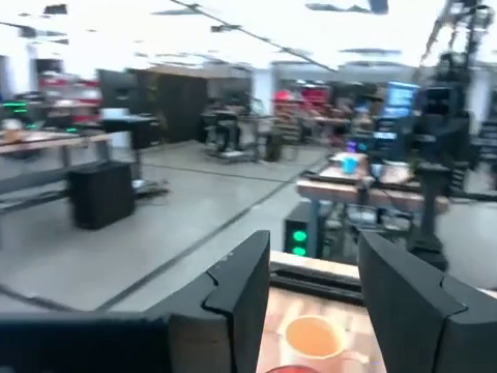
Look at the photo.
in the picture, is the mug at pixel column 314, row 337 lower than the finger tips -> Yes.
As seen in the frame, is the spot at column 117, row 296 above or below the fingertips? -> In the frame, the spot at column 117, row 296 is below the fingertips.
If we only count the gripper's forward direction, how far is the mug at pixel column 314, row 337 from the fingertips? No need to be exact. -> Close to 0.29 metres.
